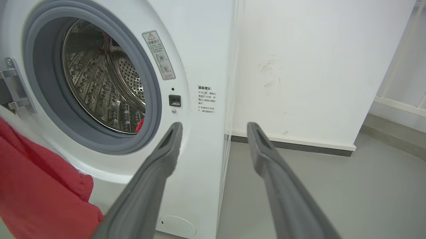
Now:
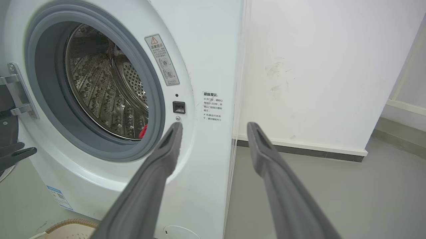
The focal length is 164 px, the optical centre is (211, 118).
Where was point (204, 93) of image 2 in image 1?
[199, 87]
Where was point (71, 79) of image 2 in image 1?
[67, 74]
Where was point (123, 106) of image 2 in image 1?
[119, 101]
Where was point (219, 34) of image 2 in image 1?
[212, 31]
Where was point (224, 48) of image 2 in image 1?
[217, 44]
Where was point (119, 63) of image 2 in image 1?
[114, 59]
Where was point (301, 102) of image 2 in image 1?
[293, 99]
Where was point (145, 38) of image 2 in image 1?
[142, 34]
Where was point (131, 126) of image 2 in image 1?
[127, 121]
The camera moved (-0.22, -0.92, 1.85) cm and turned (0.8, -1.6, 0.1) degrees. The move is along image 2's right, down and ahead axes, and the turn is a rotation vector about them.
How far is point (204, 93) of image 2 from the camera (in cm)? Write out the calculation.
In image 1: (199, 87)
Lens distortion: small
Without the rotation = (199, 87) rotated by (-0.8, 1.6, -0.1) degrees = (204, 89)
Shift in y = 89 - 93 = -4 px, too small to triangulate
Depth ≈ 25.2 cm
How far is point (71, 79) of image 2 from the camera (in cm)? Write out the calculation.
In image 1: (67, 74)
Lens distortion: too large to triangulate
Depth ≈ 44.6 cm
